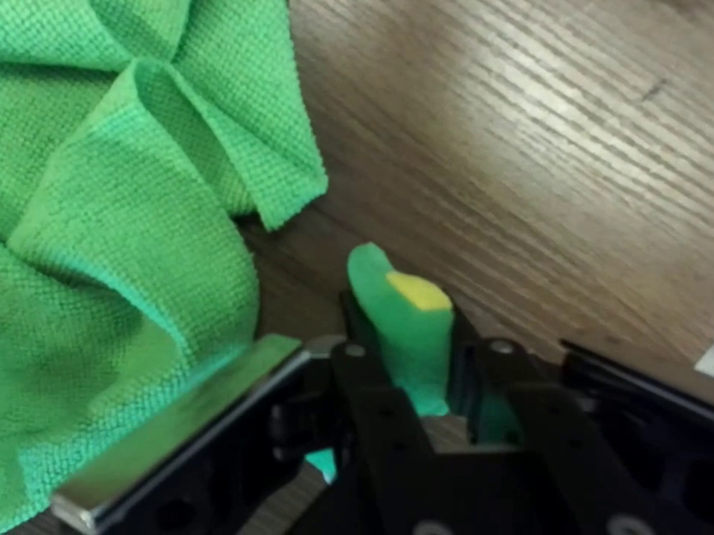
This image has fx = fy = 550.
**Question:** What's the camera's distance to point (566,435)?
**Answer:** About 9.6cm.

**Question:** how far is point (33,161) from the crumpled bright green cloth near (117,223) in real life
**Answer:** About 4.2cm.

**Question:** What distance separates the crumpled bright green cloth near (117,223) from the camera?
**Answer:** About 15.2cm.

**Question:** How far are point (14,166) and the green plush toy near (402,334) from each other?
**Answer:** About 13.3cm.

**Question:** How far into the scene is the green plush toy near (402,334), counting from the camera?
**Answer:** About 14.4cm.

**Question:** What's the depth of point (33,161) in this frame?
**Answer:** About 16.6cm.

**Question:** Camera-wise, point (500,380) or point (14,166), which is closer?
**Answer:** Point (500,380).

